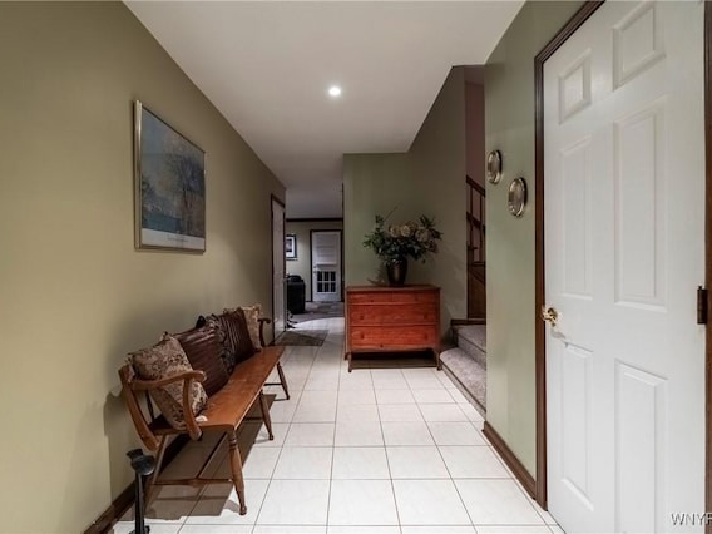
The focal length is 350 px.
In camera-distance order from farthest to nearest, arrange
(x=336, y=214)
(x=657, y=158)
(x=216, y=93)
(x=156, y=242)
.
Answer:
(x=336, y=214) → (x=216, y=93) → (x=156, y=242) → (x=657, y=158)

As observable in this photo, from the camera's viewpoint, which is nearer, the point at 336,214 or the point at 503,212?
the point at 503,212

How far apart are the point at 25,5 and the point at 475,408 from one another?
334 centimetres

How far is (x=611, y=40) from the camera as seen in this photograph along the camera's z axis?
123 cm

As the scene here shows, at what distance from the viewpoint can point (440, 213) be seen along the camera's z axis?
15.2 feet

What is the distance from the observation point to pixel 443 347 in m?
4.28

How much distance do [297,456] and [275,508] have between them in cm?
46

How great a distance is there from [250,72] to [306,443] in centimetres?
255

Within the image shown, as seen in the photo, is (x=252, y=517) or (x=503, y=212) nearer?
(x=252, y=517)

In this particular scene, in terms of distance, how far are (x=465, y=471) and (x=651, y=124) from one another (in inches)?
72.4

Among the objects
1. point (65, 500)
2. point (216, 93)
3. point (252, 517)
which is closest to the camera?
point (65, 500)

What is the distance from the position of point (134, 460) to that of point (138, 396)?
45cm

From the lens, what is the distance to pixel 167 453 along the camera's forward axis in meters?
2.09

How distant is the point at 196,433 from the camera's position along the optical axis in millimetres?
1566

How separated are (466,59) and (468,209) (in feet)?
9.11

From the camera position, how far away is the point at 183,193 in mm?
2282

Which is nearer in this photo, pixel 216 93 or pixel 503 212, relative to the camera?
pixel 503 212

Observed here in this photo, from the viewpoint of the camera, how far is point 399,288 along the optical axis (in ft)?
12.8

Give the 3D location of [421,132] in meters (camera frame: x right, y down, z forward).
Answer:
(0.87, -1.81, 4.74)

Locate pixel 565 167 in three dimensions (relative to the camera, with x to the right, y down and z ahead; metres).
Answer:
(0.87, -0.42, 1.50)

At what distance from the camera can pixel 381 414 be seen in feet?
9.06

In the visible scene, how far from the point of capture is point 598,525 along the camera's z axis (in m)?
1.34

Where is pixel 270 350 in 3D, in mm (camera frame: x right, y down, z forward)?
(-751, 723, 3014)
